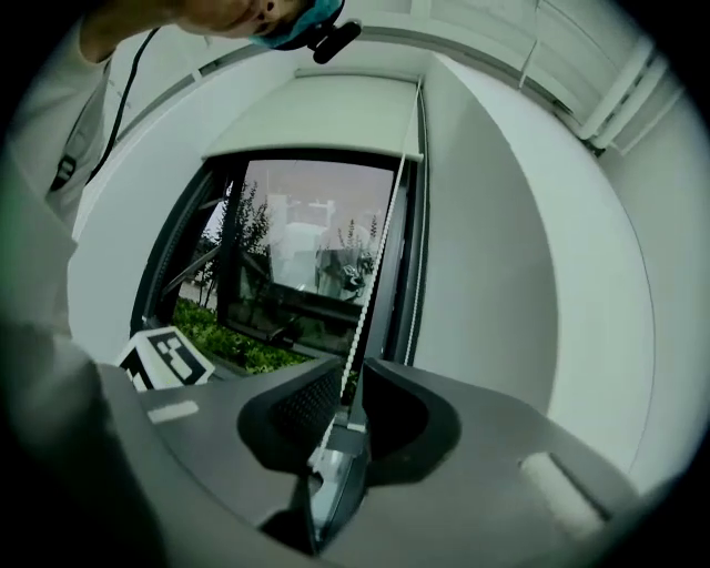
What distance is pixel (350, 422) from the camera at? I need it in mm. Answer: 255mm.
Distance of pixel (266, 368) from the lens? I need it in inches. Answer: 27.6in.
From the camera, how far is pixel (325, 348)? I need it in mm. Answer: 659mm.
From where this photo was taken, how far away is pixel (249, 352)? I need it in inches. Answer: 30.3in.
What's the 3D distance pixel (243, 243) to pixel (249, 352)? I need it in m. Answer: 0.574m.
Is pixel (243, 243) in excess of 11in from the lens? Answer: Yes.
